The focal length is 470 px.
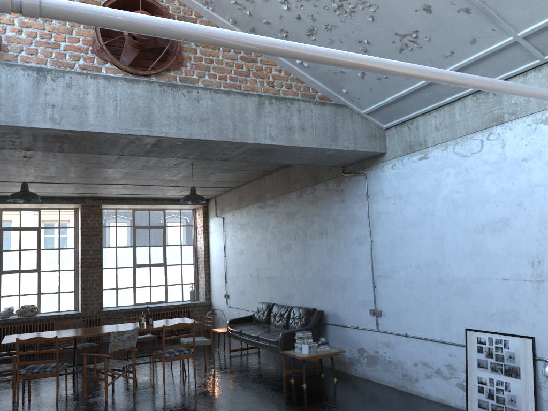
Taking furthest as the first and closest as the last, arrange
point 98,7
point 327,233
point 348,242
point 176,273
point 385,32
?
point 176,273, point 327,233, point 348,242, point 385,32, point 98,7

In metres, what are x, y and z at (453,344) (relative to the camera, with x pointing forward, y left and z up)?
(5.87, -2.22, -1.72)

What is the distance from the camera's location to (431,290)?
6.24 m

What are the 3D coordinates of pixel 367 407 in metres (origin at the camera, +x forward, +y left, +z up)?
(6.03, -1.19, -2.57)

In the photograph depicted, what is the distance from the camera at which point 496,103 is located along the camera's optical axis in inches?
211

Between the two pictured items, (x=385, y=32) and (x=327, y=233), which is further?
(x=327, y=233)

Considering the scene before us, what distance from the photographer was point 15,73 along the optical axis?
4.96 meters

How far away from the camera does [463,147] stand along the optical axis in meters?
5.78

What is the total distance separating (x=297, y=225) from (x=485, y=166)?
452 centimetres

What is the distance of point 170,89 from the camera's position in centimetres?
569

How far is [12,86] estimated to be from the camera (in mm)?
4929

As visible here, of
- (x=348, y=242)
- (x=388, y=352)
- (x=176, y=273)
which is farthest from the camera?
(x=176, y=273)

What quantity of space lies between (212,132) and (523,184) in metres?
3.58

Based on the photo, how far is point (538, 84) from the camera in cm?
493

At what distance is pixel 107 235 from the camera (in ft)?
45.4

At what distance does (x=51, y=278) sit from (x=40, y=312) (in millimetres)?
951

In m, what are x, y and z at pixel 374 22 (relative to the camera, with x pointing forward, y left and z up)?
(5.19, -1.10, 2.00)

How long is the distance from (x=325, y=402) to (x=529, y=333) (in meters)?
2.72

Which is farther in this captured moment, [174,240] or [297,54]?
[174,240]

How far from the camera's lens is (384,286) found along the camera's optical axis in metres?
7.08

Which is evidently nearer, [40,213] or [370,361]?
[370,361]

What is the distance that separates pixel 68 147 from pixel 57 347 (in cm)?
305

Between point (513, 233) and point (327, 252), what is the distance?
147 inches
